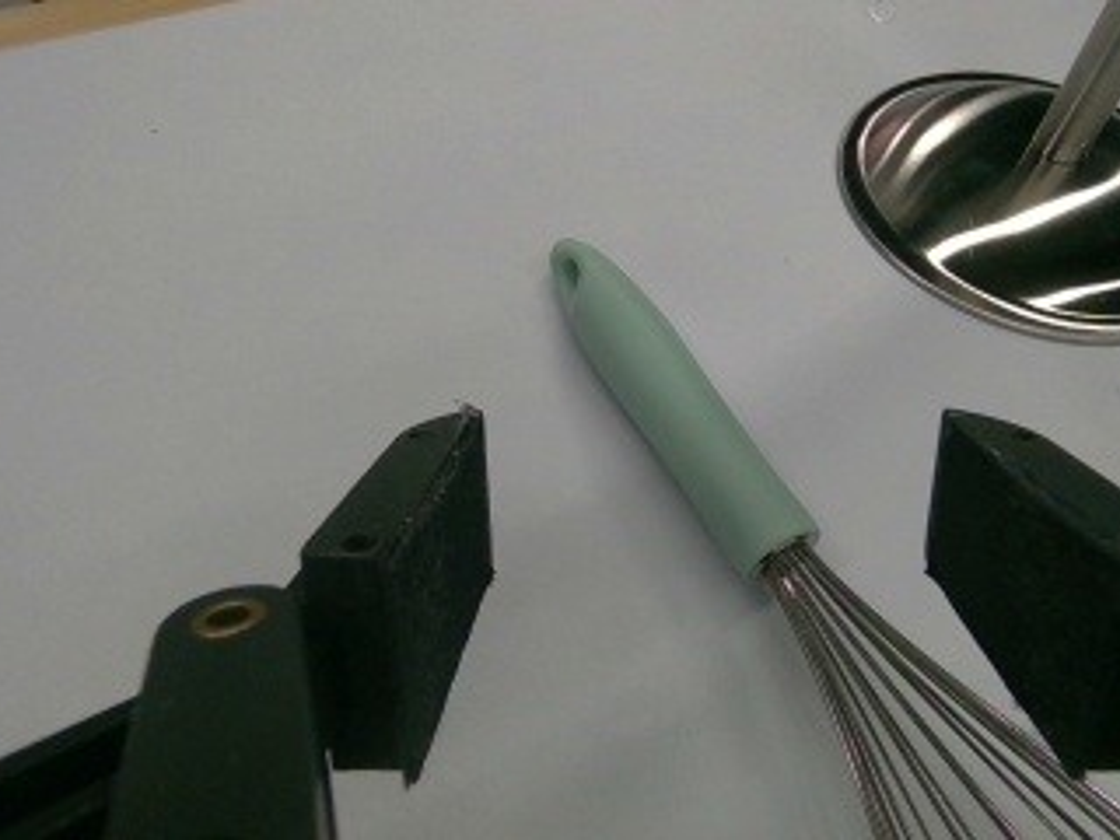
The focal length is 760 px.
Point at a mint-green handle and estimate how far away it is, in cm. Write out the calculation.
Pixel: (680, 418)
Edge pixels: (634, 427), (705, 376)
Size in the image = sqrt((705 - 634)^2 + (427 - 376)^2) = 87 px
Physical size ≈ 2.4 cm
Distance = focal length * physical size / size in the image = 760 * 2.4 / 87 = 21.0 cm
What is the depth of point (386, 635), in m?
0.069
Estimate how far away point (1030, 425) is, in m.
0.230
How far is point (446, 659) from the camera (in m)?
0.084
